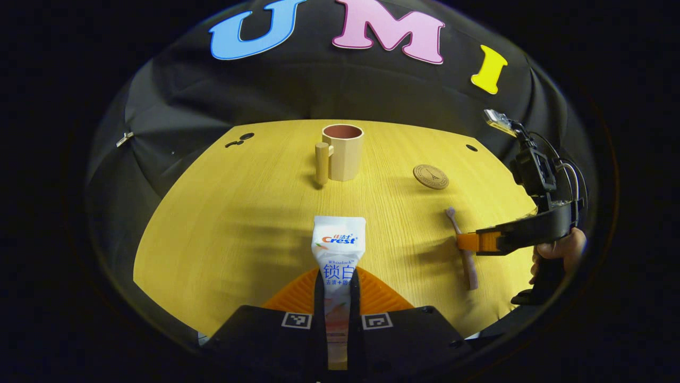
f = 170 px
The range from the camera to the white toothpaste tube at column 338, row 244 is one hundred thirty-five millimetres.
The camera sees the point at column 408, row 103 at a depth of four hundred seventy-nine millimetres.
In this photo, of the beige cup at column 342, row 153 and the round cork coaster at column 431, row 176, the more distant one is the round cork coaster.
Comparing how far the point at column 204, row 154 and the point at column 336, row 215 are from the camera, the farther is the point at column 204, row 154.
